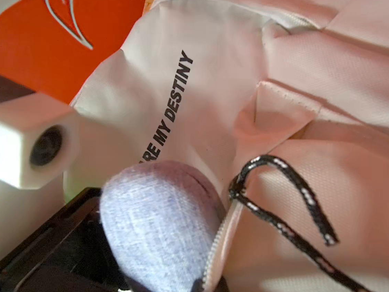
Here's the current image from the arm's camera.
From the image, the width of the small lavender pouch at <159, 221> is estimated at 54 mm.
